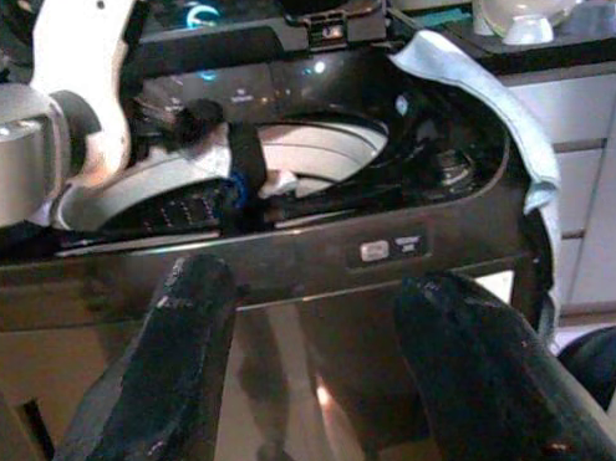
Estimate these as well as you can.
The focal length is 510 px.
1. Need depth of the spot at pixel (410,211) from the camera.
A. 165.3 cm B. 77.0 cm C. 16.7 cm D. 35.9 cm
D
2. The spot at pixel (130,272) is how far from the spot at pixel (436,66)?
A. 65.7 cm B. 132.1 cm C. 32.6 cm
C
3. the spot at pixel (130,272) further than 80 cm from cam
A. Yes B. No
B
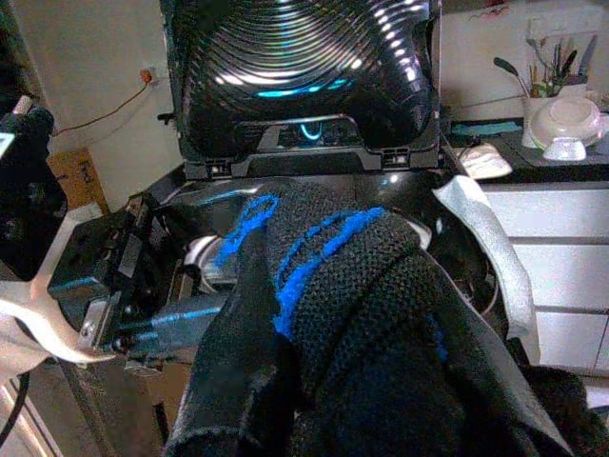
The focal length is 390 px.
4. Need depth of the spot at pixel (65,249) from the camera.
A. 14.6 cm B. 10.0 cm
A
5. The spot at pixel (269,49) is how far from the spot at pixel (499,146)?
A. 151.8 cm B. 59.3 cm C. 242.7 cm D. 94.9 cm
D
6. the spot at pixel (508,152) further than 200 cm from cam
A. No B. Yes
A
